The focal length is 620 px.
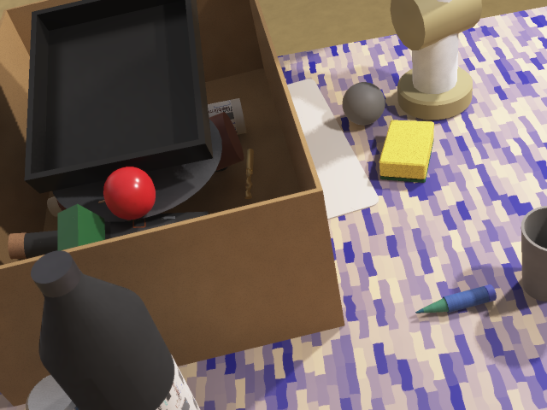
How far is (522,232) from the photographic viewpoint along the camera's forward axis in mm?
658

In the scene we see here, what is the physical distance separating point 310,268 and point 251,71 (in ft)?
1.982

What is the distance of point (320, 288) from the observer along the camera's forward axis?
67.3 cm

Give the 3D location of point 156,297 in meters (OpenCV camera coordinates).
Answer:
(-0.120, 0.096, 0.640)

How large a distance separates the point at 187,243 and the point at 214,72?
62.2 centimetres

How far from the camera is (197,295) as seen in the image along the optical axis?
648 millimetres

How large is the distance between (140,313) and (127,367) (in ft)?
0.136

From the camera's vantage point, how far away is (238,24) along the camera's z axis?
1091 mm

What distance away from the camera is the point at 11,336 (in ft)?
2.109

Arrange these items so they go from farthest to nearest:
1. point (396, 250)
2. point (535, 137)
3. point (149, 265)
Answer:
point (535, 137) > point (396, 250) > point (149, 265)

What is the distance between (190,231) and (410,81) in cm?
55.2

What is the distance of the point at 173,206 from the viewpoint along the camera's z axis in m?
0.732

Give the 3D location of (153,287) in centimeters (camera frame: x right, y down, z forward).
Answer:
(-12.2, 8.4, 62.8)

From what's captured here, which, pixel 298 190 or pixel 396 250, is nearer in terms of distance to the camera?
pixel 396 250

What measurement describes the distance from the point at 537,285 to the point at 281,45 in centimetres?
208.8

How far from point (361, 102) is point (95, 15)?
0.403 m

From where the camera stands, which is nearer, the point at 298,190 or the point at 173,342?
the point at 173,342

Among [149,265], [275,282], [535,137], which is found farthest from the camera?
[535,137]

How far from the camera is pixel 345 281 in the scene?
77.4cm

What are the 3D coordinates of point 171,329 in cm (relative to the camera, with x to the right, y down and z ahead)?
(-11.2, 13.6, 67.9)

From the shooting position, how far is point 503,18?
1142mm

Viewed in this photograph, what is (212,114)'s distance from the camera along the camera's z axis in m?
0.977
